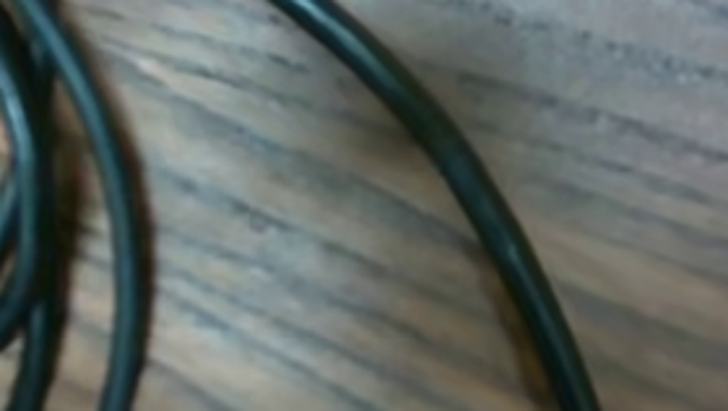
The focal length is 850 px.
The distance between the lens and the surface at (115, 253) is 11.1 cm.
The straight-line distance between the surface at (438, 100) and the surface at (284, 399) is 4.5 cm.
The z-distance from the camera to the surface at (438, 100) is 11.3 cm.
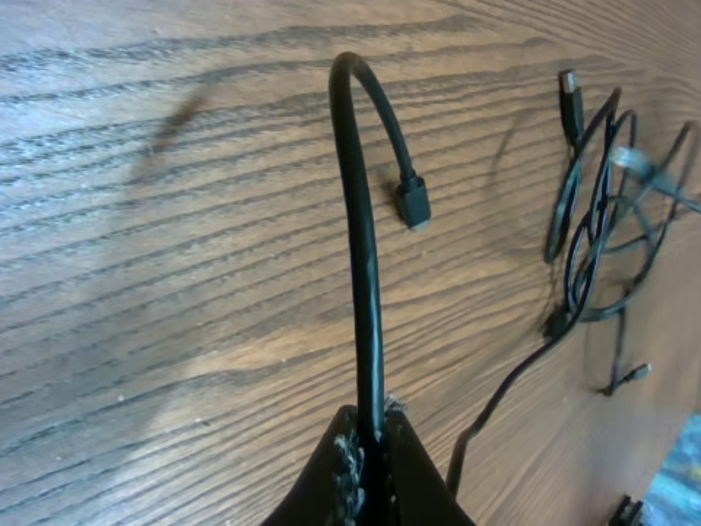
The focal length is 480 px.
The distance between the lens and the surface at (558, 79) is 28.7 cm.
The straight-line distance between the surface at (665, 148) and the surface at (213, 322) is 50.2 cm.
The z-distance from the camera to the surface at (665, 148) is 46.7 cm.
